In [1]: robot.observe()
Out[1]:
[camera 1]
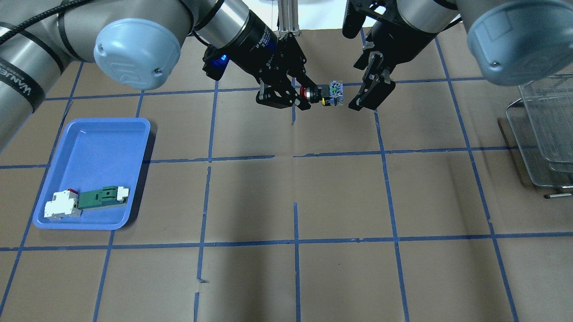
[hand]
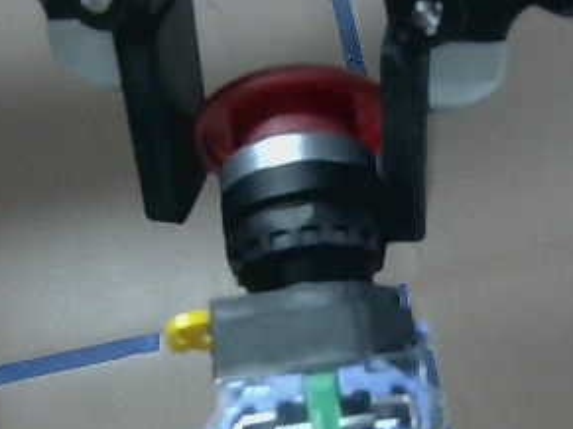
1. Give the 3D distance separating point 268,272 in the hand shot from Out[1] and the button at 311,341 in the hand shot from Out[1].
16 mm.
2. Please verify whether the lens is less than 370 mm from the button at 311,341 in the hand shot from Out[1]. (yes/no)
Yes.
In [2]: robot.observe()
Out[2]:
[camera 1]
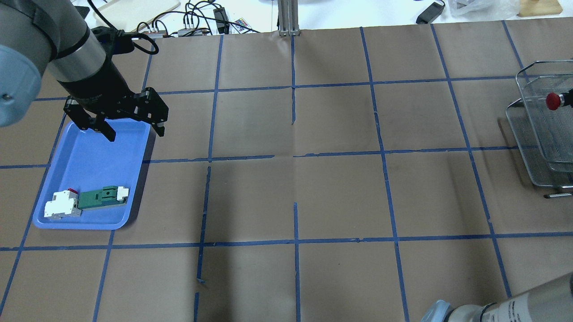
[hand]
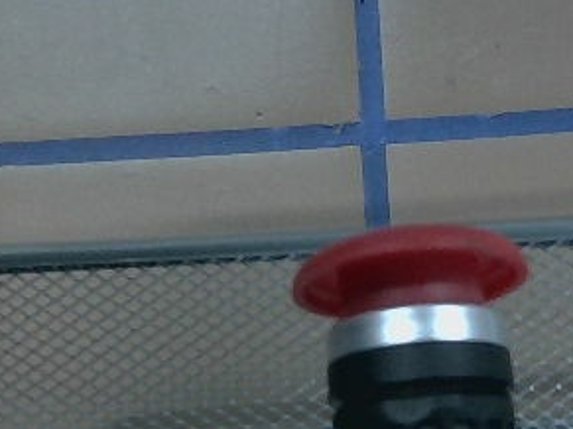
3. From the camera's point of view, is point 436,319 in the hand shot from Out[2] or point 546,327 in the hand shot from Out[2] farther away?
Point 546,327 in the hand shot from Out[2].
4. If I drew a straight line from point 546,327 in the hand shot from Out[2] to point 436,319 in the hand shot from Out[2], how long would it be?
225 mm.
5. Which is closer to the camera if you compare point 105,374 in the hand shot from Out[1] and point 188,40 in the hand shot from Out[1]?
Point 188,40 in the hand shot from Out[1].
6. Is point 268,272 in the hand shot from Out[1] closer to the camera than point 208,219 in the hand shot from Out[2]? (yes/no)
Yes.
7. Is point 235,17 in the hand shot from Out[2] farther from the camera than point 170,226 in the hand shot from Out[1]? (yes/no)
No.
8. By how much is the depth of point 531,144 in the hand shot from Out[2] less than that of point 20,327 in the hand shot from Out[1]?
144 mm.
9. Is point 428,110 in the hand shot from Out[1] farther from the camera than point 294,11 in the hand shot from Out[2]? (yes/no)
No.
